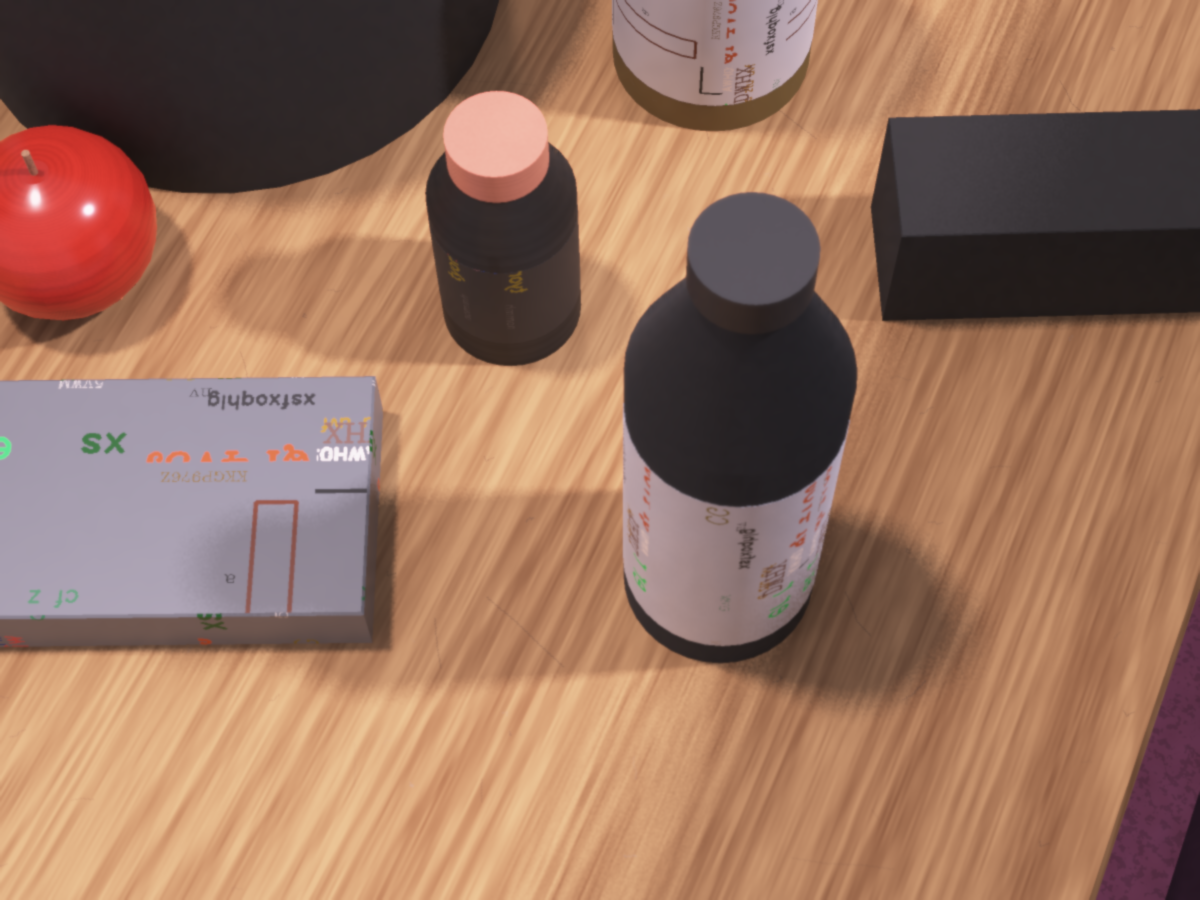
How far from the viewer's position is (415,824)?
0.58 meters

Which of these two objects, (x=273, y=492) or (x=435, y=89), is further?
(x=435, y=89)

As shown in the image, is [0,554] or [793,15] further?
[793,15]

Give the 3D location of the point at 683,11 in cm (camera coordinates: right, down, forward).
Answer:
(2.7, -14.0, 63.8)

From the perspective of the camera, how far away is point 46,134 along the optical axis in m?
0.63

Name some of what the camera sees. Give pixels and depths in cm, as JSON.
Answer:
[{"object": "bottle", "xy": [504, 232], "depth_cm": 58.7}]

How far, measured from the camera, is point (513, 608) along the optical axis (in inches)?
24.15

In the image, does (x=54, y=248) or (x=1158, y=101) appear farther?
(x=1158, y=101)

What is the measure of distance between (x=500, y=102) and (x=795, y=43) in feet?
0.44

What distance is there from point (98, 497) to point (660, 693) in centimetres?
18.0

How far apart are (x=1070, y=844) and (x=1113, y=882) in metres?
0.82

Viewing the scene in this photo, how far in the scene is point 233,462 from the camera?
0.61 meters

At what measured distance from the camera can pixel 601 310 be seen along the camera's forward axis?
0.66 metres

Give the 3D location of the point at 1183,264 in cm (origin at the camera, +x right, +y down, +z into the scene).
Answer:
(18.4, -5.8, 63.0)

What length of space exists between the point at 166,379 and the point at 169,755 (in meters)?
0.12

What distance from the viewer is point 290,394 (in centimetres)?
62.0

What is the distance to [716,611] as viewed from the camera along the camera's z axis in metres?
0.57

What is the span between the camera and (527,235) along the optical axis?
58.9 centimetres
